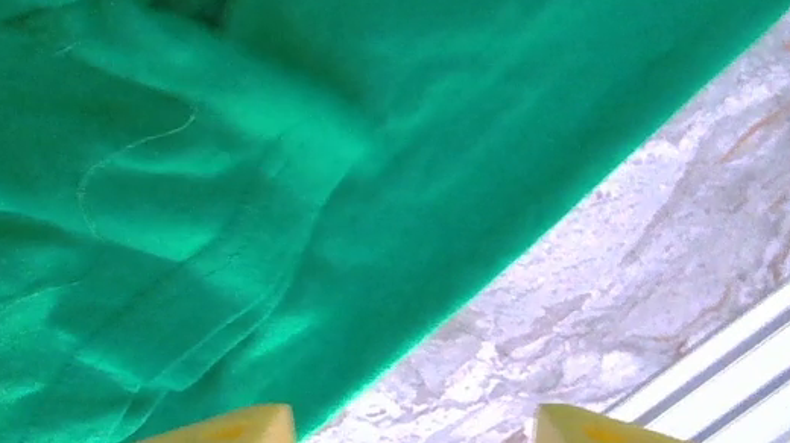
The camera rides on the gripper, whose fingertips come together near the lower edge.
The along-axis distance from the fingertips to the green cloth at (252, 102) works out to 8.2 centimetres.
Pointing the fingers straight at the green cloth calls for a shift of 4.1 centimetres left and 3.1 centimetres up.
